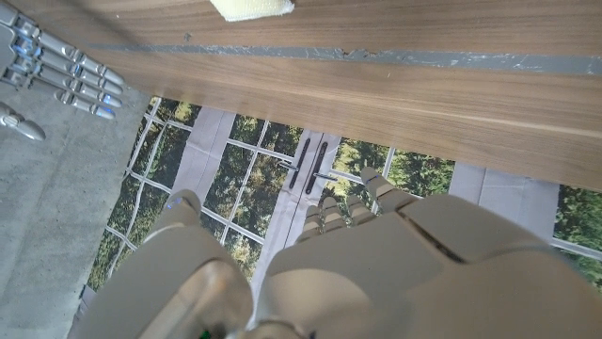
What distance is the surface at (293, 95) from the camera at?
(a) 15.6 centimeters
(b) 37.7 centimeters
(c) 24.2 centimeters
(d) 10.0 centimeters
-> (b)
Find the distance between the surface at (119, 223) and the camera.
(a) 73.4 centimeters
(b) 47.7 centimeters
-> (a)
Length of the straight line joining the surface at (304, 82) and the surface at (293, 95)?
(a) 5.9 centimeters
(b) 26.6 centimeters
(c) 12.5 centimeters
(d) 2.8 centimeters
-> (a)
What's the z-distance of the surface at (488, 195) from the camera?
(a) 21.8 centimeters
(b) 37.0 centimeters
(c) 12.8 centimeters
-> (b)
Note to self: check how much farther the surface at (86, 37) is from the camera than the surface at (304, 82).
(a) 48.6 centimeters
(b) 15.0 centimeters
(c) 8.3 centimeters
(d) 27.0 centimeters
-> (b)
